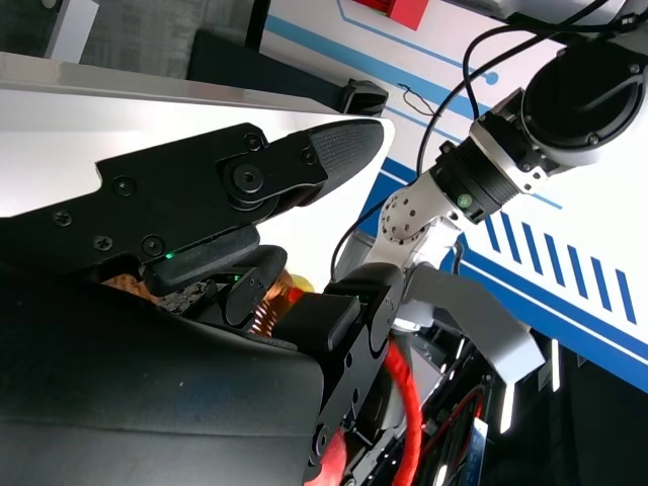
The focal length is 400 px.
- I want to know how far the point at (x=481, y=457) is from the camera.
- It's roughly 438.2 cm from the lens.
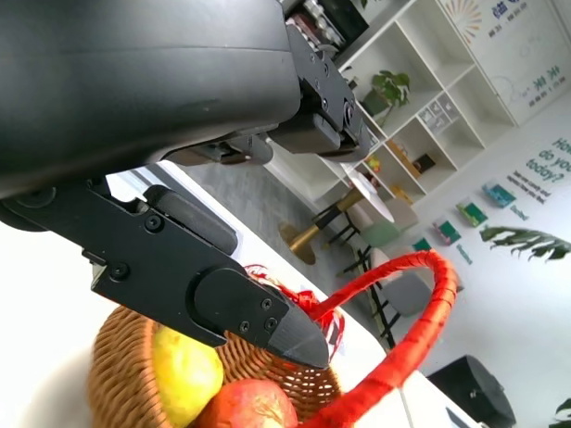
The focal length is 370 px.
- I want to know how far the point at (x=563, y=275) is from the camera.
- It's roughly 230.0 cm from the lens.
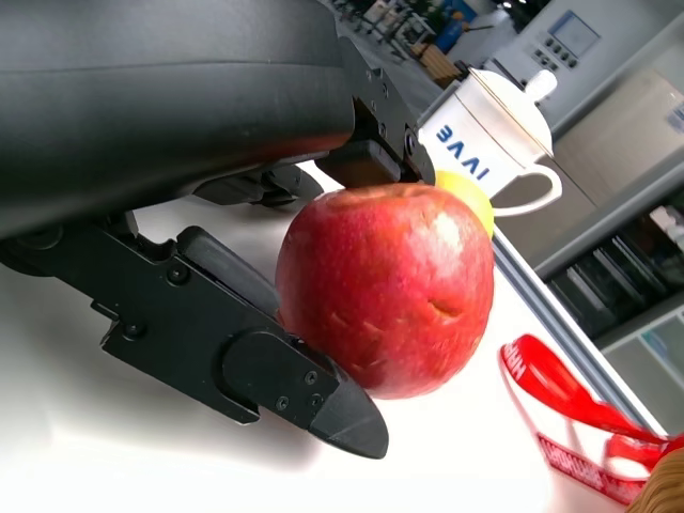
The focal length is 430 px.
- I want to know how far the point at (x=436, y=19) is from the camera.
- It's roughly 365.8 cm from the lens.
